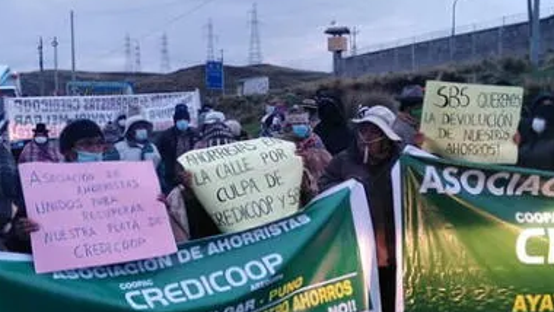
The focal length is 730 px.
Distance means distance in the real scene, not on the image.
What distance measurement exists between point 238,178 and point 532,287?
83.4 inches

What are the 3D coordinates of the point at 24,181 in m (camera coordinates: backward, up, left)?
(-3.88, -0.14, 1.34)

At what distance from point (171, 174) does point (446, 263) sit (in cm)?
534

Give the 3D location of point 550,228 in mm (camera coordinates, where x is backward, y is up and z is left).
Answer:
(-5018, -493, -1865)

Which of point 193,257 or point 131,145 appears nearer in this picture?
point 193,257

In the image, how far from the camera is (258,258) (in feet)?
14.8

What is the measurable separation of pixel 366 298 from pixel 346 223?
516mm

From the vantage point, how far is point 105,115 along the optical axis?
57.0 ft

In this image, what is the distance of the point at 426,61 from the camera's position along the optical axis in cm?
4833

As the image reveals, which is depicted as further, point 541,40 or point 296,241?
point 541,40

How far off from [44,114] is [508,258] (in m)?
13.2

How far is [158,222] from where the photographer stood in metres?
4.28

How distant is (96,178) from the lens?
418 cm

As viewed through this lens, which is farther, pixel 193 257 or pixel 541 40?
pixel 541 40

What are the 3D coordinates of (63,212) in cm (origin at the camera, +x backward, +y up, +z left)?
(-399, -31, 117)

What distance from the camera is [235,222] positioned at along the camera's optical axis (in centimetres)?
473

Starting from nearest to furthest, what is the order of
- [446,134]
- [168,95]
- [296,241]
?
1. [296,241]
2. [446,134]
3. [168,95]

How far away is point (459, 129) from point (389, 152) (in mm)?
827

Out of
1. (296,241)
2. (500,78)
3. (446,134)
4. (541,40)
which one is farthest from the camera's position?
(541,40)

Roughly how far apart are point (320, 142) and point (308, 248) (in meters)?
3.45

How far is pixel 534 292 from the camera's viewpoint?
4.95m

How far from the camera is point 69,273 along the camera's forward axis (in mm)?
3944

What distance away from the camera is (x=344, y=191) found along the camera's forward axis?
16.1 feet
